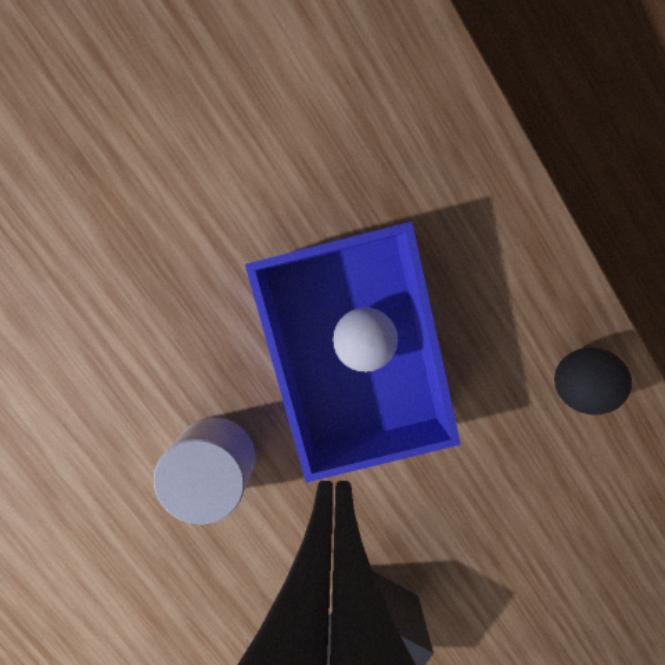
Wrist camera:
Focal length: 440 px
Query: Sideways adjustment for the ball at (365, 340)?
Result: Right by 0.015 m
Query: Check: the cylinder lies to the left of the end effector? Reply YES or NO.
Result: YES
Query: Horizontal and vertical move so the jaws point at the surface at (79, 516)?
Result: Left by 0.183 m, down by 0.114 m
